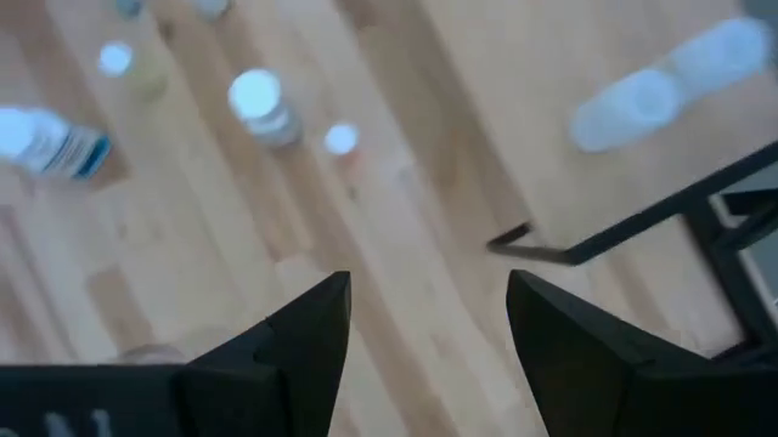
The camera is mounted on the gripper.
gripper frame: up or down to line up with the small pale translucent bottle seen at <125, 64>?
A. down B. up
B
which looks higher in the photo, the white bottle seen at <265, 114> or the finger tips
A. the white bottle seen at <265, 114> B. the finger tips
A
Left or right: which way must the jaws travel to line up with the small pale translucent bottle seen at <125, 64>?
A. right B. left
B
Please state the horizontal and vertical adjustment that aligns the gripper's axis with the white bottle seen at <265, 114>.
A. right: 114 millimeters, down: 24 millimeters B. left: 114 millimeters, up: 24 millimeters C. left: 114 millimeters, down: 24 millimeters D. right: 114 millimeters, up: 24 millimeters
B
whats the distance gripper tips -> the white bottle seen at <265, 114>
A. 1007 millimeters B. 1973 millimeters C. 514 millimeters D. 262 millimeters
D
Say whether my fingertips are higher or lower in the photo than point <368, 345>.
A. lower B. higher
B
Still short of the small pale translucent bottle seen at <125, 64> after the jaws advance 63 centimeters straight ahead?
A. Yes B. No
B
